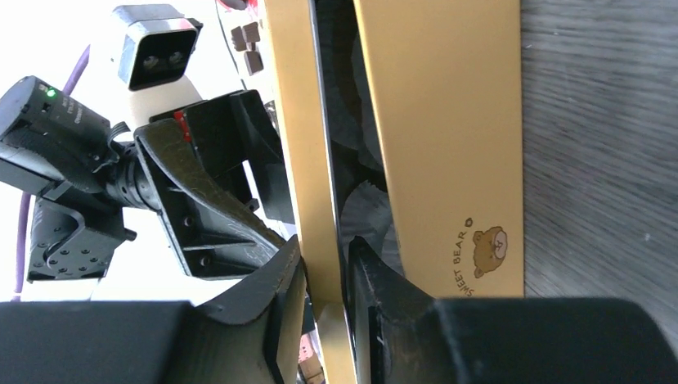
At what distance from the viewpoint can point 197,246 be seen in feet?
0.71

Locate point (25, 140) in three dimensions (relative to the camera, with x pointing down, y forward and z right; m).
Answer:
(-0.032, 0.215, -0.195)

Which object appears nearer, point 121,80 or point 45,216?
point 121,80

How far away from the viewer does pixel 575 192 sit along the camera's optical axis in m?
0.10

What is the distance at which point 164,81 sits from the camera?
0.23 metres

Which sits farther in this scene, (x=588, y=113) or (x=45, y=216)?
(x=45, y=216)

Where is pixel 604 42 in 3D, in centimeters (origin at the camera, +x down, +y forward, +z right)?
(-3.5, 8.3, 6.2)

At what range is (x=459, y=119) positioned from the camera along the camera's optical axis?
0.10 m

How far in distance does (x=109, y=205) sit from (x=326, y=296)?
0.25m

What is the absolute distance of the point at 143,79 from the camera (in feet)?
0.69

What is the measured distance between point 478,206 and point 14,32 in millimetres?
728

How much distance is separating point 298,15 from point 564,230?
0.333 ft

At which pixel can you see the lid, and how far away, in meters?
(298, 119), 0.102 meters

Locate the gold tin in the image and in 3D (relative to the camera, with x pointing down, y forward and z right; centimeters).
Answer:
(437, 119), at (-2.0, 9.9, 2.7)

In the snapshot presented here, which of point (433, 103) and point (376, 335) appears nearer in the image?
point (376, 335)

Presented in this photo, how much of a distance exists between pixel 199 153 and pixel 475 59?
0.19 m

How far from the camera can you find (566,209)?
0.11 meters

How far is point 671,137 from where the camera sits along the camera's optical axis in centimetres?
7.7

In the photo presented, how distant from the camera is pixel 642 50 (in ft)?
0.25
